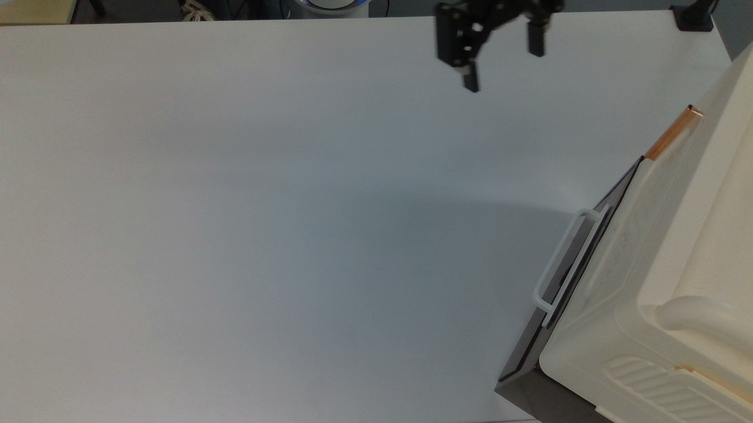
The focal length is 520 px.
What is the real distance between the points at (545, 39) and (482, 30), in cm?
10.4
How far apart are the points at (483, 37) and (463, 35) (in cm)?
2.5
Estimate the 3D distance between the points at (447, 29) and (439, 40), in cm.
2.3
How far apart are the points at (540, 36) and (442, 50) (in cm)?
12.0
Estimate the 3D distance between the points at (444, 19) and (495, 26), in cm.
6.1
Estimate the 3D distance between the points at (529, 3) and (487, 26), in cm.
5.4
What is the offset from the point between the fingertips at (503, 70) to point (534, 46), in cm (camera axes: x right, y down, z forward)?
3.5, -2.8, 0.1
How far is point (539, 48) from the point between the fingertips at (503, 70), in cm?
4.6
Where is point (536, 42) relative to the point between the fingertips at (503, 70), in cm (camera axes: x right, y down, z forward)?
3.6, -3.0, -0.4
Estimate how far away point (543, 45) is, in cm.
59.4
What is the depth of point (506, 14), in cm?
54.4
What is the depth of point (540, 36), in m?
0.584
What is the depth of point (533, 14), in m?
0.554
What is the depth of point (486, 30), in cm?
53.5
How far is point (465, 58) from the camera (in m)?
0.550
